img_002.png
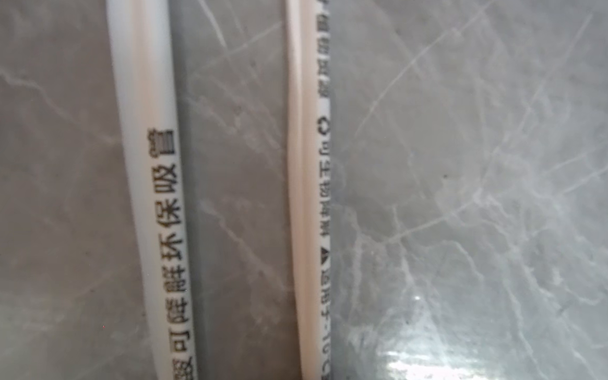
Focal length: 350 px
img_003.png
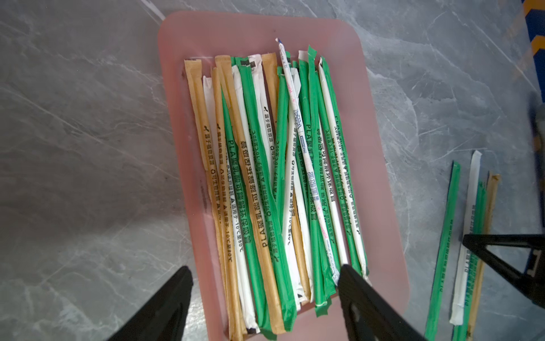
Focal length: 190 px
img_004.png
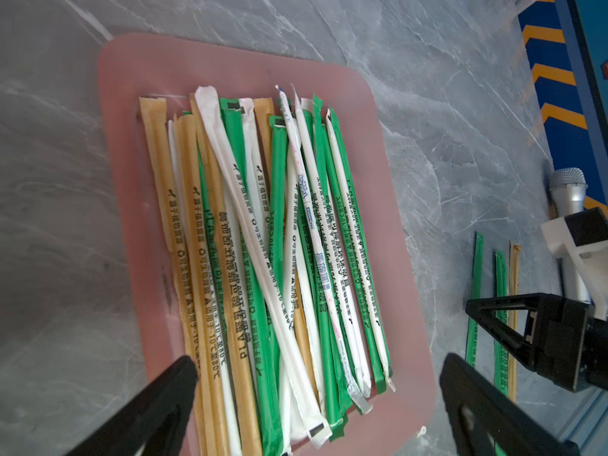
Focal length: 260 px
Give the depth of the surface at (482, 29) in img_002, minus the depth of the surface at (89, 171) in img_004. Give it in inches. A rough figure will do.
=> -3 inches
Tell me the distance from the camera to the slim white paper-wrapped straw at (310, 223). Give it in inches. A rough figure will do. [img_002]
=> approximately 4 inches
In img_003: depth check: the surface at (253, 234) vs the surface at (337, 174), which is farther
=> the surface at (337, 174)
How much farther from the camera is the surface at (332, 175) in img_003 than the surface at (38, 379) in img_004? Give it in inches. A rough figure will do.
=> 3 inches
